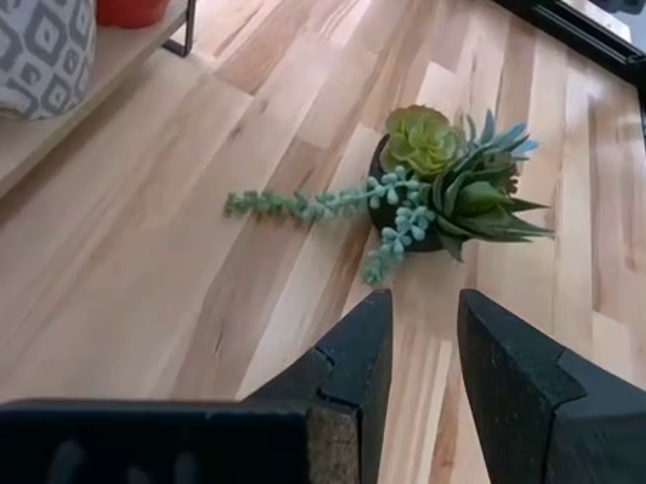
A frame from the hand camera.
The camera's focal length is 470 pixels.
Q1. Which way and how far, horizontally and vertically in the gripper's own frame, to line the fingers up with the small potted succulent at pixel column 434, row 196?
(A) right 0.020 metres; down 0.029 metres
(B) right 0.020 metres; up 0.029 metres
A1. (A) right 0.020 metres; down 0.029 metres

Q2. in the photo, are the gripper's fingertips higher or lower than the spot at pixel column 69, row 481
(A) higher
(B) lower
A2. (A) higher

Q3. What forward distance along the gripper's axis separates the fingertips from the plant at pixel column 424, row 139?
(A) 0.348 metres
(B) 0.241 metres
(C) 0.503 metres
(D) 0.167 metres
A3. (B) 0.241 metres

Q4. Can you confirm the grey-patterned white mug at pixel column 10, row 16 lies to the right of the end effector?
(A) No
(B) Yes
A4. (A) No

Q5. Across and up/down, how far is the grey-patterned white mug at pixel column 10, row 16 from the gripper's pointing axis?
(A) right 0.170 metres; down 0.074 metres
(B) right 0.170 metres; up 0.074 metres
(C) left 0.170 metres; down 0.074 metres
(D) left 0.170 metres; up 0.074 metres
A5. (D) left 0.170 metres; up 0.074 metres

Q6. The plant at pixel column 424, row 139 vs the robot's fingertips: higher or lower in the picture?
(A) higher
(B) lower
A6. (A) higher

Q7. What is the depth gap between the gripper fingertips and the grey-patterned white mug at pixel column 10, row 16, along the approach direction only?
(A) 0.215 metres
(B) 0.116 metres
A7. (B) 0.116 metres

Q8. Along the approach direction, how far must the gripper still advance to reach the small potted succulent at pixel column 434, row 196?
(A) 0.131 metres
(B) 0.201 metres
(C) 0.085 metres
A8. (B) 0.201 metres

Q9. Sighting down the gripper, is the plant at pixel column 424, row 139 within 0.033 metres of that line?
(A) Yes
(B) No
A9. (A) Yes

